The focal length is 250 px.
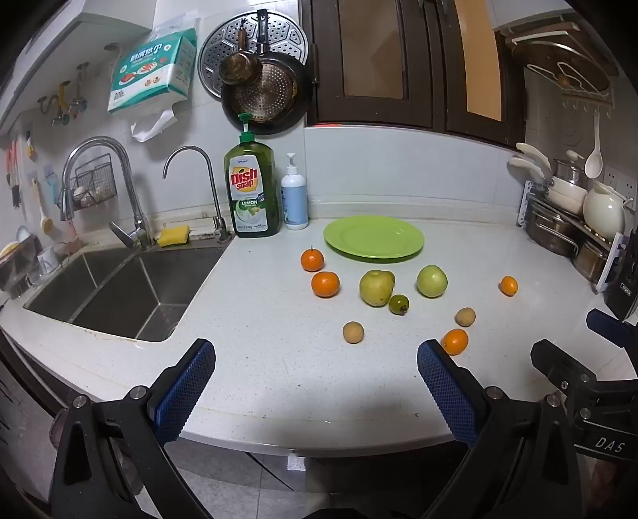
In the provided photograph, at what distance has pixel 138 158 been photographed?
1.837 ft

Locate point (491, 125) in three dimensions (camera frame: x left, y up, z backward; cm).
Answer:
(-56.5, 47.0, -53.5)

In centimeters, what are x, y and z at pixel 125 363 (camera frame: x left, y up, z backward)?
(26.9, -13.0, -25.0)

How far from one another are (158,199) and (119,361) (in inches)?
22.60

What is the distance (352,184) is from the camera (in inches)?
24.51

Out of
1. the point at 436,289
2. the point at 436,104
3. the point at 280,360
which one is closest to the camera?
the point at 280,360

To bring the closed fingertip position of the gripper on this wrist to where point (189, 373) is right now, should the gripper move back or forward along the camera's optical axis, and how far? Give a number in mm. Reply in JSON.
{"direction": "back", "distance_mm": 50}

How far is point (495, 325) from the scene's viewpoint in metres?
0.29

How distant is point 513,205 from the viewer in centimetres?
61.1

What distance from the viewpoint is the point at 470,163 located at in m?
0.56

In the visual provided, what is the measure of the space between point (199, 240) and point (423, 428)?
2.143ft

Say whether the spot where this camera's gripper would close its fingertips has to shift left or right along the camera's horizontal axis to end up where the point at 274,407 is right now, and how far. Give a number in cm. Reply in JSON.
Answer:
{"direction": "left", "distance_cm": 4.3}

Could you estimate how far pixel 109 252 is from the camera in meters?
0.61

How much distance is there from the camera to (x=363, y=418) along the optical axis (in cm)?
20.7

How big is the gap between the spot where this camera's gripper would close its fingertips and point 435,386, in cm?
6.9

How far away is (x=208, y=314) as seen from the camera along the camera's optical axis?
0.34 metres

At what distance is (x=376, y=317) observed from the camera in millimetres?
331

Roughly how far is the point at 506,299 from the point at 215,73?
83.0 cm

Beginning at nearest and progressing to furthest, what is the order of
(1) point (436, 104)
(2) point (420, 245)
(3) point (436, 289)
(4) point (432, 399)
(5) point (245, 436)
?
(5) point (245, 436) → (4) point (432, 399) → (3) point (436, 289) → (2) point (420, 245) → (1) point (436, 104)

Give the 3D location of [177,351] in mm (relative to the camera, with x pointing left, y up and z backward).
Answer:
(188, -109, -280)

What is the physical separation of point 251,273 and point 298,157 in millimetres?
341

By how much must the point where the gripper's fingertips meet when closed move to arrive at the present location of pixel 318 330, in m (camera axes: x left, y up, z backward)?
(-0.003, -0.043, -0.186)

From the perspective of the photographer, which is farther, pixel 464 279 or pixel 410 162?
pixel 410 162

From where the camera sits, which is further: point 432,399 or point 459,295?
point 459,295

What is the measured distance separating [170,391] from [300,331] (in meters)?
0.25

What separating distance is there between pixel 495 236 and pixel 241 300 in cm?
66.9

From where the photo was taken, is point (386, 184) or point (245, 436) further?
point (386, 184)
